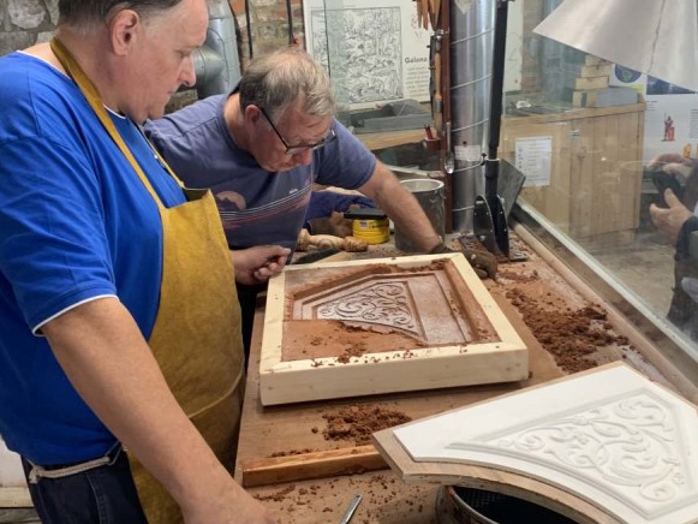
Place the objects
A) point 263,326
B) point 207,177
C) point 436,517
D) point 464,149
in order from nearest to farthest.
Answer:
point 436,517
point 263,326
point 207,177
point 464,149

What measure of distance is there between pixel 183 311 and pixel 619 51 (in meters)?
0.89

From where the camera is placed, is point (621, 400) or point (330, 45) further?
point (330, 45)

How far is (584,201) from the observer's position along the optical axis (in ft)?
7.03

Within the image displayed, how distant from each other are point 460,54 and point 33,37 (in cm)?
204

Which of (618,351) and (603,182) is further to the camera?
(603,182)

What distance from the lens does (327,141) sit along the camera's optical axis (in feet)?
6.39

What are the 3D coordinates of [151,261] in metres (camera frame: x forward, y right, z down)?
(1.21, -0.35, 0.00)

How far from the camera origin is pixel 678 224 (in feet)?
4.97

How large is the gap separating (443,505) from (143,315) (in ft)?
2.05

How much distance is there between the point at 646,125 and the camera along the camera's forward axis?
1.86 m

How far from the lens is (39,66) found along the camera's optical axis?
1.11m

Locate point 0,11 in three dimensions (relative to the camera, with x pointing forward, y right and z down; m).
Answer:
(2.96, -1.48, -1.07)

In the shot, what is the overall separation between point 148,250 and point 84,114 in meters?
0.25

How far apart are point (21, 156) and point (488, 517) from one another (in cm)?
85

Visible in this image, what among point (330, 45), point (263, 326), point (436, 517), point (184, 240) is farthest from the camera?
point (330, 45)

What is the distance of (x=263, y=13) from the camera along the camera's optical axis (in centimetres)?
403

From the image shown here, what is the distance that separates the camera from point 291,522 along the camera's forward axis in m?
1.04

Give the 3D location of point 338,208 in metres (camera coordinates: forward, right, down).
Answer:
(2.40, -0.04, -0.19)

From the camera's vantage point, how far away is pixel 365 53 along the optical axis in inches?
147

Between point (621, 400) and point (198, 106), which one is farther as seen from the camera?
point (198, 106)

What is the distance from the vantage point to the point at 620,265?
1778mm

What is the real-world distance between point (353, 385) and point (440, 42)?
126 cm
